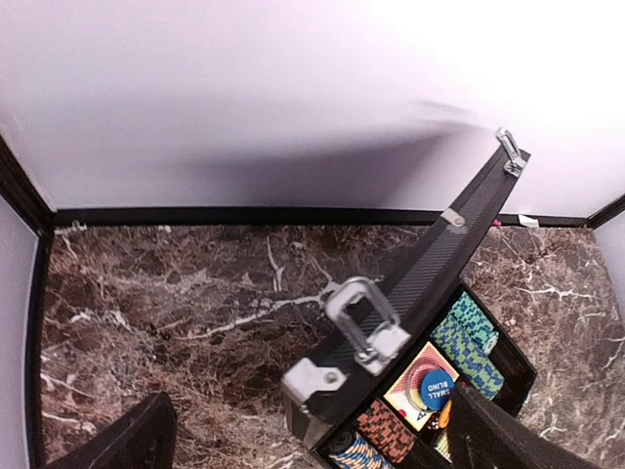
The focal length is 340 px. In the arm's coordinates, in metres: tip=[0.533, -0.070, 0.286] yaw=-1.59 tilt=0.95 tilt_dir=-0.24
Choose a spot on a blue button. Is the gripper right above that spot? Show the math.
Blue button: pixel (437, 385)
Going straight down, the gripper lands at: (237, 403)
Error right in the picture ≈ 0.221 m
Error up in the picture ≈ 0.012 m
Picture right, in the arm's axes = (cos(yaw), sin(yaw)) = (cos(-1.59), sin(-1.59)) = (-0.019, -1.000)
Picture up, in the arm's axes = (-sin(yaw), cos(yaw)) = (1.000, -0.019)
Move = error right × picture right + error up × picture up = 0.221 × (-0.019, -1.000) + 0.012 × (1.000, -0.019) = (0.008, -0.221) m
Target = tip + move = (0.533, -0.070) + (0.008, -0.221) = (0.541, -0.291) m
Distance to move = √(0.008² + (-0.221)²) = 0.221 m
Lined up (within 0.02 m)? 0.221 ≥ 0.02, so no
